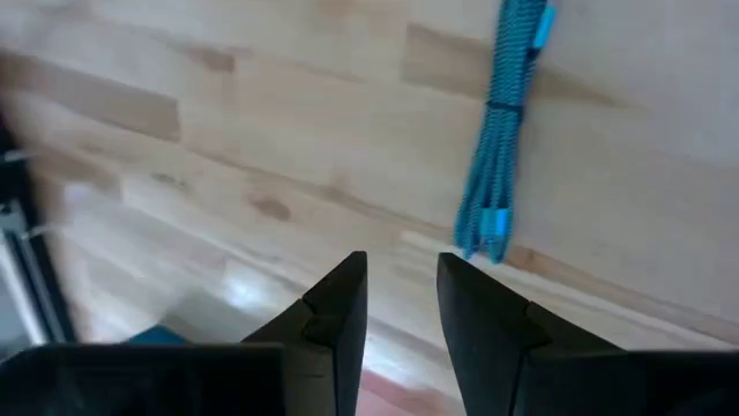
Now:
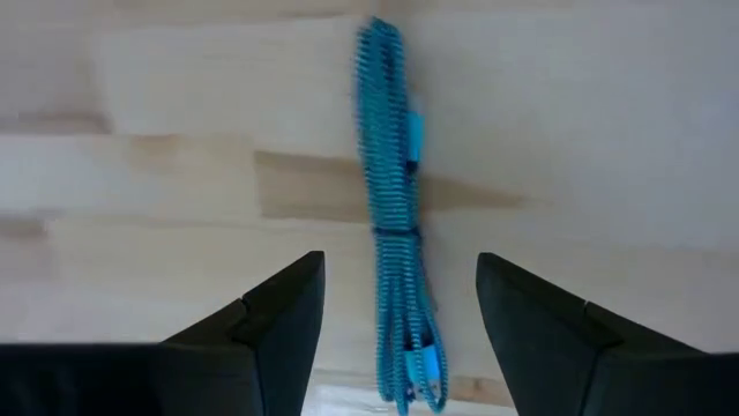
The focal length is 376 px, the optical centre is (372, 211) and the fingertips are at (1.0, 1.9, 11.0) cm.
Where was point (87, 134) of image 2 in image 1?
out of view
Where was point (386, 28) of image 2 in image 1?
out of view
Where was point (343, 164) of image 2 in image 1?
[478, 45]
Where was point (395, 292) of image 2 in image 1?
[488, 156]
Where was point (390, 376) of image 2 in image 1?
[465, 226]
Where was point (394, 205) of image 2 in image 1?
[509, 82]
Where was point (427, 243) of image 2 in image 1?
[524, 126]
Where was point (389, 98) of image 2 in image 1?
out of view
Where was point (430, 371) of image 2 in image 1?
[497, 229]
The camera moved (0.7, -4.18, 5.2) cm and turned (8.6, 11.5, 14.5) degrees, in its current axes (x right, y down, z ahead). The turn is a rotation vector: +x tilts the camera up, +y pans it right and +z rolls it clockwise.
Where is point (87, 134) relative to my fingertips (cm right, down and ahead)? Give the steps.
In image 1: out of view, so can't triangulate
Depth by eye ≈ 17.2 cm
Right of the camera ≈ -13.3 cm
Down from the camera ≈ -3.6 cm
From the fingertips = (right, down, depth) - fingertips = (-13.3, -3.6, 17.2) - (1.0, 1.9, 11.0) = (-14.3, -5.5, 6.2) cm
Between the fingers? no
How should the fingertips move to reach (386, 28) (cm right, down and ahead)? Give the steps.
In image 1: out of view, so can't triangulate
Depth by eye ≈ 12.7 cm
Right of the camera = (x - centre x) × depth / focal length = (386 - 372) × 12.7 / 376 = 0.5 cm
Down from the camera = (y - centre y) × depth / focal length = (28 - 211) × 12.7 / 376 = -6.2 cm
From the fingertips = (right, down, depth) - fingertips = (0.5, -6.2, 12.7) - (1.0, 1.9, 11.0) = (-0.5, -8.1, 1.7) cm
Between the fingers? no
